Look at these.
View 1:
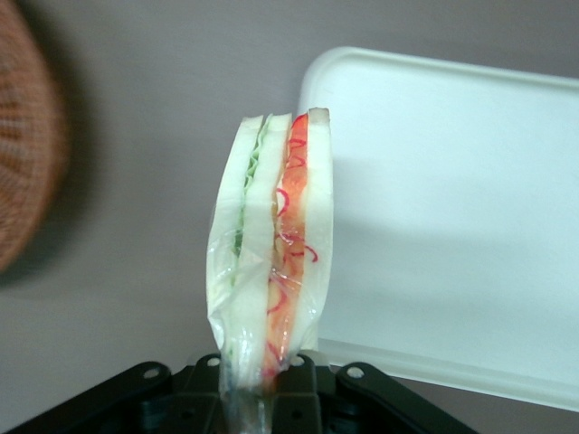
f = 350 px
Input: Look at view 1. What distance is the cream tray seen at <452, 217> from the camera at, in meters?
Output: 0.293
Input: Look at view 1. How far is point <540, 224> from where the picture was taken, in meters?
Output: 0.288
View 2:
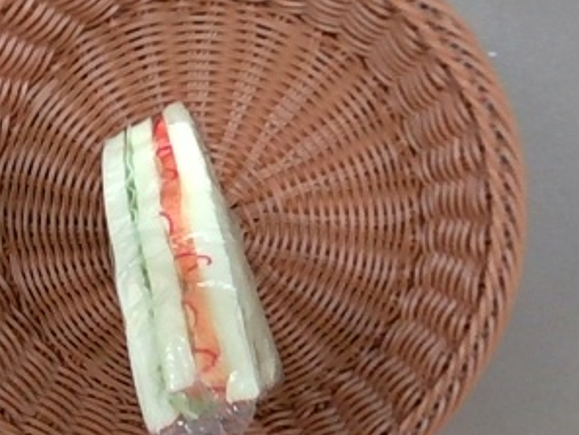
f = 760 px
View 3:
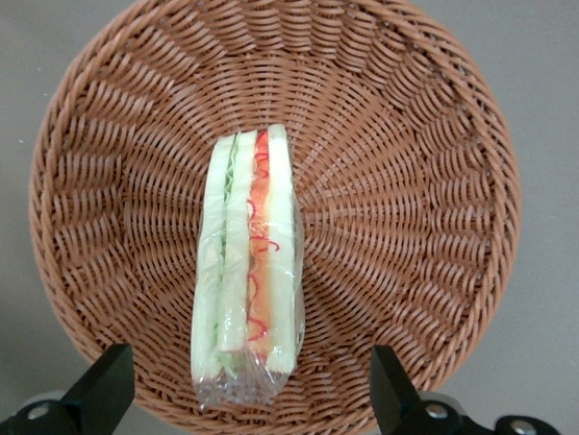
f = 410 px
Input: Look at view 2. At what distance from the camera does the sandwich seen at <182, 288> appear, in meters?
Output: 0.304
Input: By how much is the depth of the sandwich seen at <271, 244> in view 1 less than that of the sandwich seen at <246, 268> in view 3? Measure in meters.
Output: 0.072
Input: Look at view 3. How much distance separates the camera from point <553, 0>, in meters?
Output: 0.275
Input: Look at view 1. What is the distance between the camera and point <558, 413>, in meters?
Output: 0.317
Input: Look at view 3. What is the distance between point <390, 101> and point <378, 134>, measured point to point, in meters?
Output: 0.023
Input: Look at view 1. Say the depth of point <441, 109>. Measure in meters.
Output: 0.279
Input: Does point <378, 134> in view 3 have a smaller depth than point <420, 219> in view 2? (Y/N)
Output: Y
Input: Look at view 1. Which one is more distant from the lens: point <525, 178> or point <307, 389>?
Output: point <525, 178>
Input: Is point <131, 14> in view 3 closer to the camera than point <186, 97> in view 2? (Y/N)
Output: Y
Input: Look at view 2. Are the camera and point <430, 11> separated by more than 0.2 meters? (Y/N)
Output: Y
